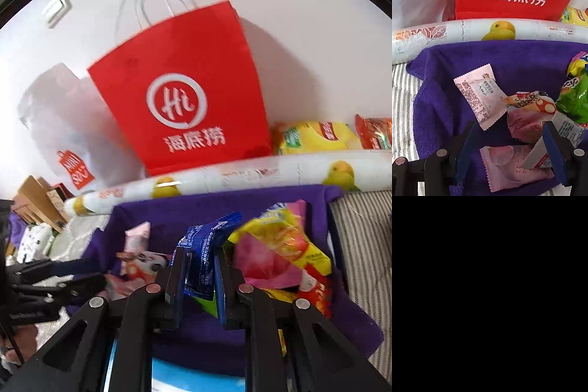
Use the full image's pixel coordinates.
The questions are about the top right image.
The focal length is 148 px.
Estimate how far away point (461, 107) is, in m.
0.18
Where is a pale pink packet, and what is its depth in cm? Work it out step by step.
Pixel: (477, 97)
Opposite edges: (469, 104), (500, 88)
Size in pixels = √((500 − 469)² + (104 − 88)²) = 35 px
Real size ≈ 4.3 cm
Distance = focal length × real size ÷ size in pixels = 148 × 4.3 ÷ 35 = 18.2 cm
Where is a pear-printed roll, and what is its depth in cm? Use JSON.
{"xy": [477, 32], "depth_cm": 19.7}
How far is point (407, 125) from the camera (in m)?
0.15
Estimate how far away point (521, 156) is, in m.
0.14
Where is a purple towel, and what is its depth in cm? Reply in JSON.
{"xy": [445, 102], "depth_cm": 15.2}
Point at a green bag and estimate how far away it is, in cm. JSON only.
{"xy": [574, 100], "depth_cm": 18.5}
